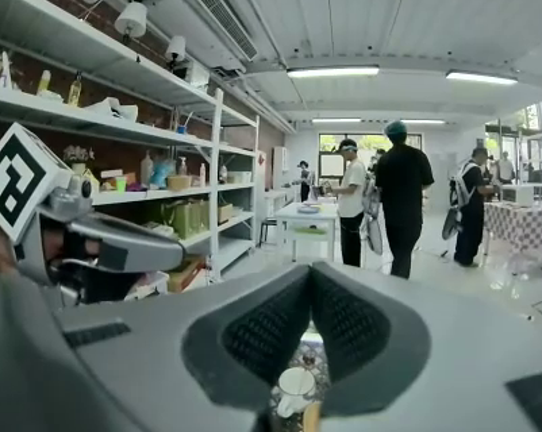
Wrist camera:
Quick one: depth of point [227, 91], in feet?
around 10.0ft
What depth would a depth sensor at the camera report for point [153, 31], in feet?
around 4.9ft
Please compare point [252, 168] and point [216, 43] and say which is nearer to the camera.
point [216, 43]
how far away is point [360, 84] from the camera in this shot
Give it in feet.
around 10.2ft
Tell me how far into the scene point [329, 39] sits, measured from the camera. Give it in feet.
around 6.3ft
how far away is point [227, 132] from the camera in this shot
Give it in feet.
around 10.9ft
